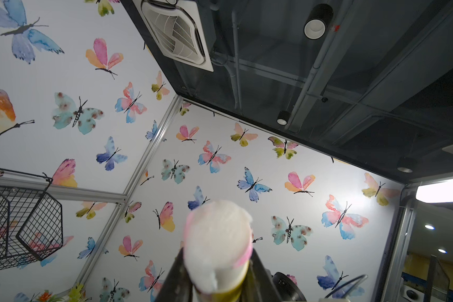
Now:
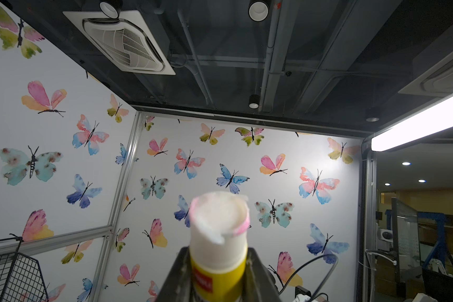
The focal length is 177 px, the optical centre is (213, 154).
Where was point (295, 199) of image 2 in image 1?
[316, 225]
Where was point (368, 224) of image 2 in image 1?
[392, 275]
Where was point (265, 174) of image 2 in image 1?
[290, 190]
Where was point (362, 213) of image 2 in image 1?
[386, 262]
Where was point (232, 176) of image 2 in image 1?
[254, 183]
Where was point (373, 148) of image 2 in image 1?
[417, 197]
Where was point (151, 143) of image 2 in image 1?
[182, 128]
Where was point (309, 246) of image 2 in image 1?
[319, 278]
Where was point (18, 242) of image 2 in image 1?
[48, 183]
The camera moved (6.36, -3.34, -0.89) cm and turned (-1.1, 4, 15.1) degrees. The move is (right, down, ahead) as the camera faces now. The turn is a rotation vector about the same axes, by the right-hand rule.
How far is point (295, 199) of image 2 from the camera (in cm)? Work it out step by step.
Match in image 1: (316, 225)
Lens distortion: small, but non-square pixels can throw off triangulation
Depth ≈ 72.7 cm
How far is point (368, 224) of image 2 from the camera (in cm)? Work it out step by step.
Match in image 1: (392, 275)
Lens distortion: small, but non-square pixels can throw off triangulation
Depth ≈ 64.9 cm
